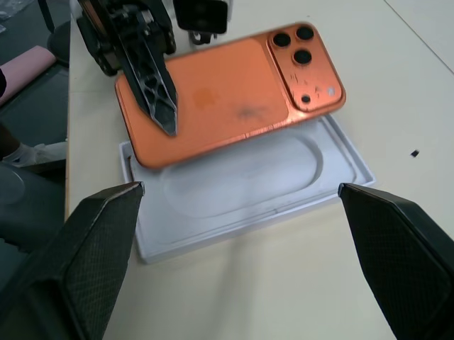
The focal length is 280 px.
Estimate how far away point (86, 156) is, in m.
0.24
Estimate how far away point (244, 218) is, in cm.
21.4
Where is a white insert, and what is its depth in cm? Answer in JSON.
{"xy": [206, 200], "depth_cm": 22.1}
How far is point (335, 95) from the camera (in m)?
0.21
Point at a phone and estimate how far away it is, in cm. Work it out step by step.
Location: (243, 88)
Edge pixels: (126, 126), (330, 59)
Span in the image = sqrt((330 - 126)^2 + (126 - 59)^2) = 215 px
Real span: about 15.8 cm
Depth = focal length * real span / span in the image = 280 * 15.8 / 215 = 20.6 cm
